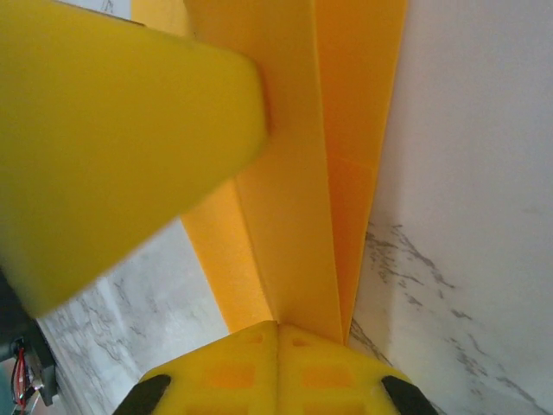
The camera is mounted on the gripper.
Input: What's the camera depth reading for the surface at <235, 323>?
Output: approximately 0.106 m
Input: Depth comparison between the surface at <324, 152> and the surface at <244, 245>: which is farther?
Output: the surface at <244, 245>
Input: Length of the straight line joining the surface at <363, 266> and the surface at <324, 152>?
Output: approximately 0.026 m
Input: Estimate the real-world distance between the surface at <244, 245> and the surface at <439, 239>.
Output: approximately 0.051 m
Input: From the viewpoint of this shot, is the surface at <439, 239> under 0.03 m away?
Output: nope
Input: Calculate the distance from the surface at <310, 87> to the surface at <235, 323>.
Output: approximately 0.075 m
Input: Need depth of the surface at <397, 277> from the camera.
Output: approximately 0.068 m
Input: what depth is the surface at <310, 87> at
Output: approximately 0.061 m
